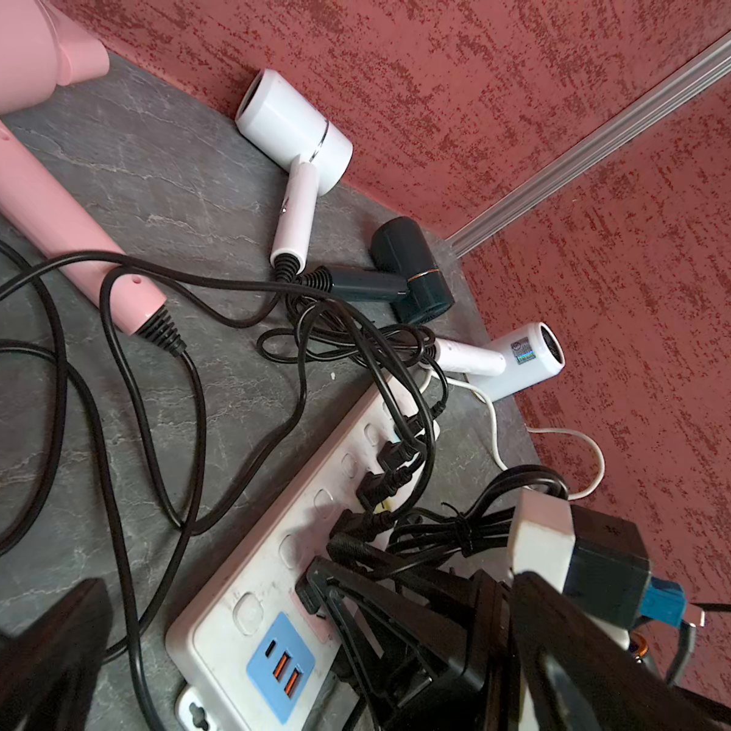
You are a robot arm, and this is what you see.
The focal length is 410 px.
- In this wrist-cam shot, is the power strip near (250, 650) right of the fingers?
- Nope.
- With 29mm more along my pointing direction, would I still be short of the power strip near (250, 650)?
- Yep.
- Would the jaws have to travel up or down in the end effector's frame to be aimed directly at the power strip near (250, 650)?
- Down.
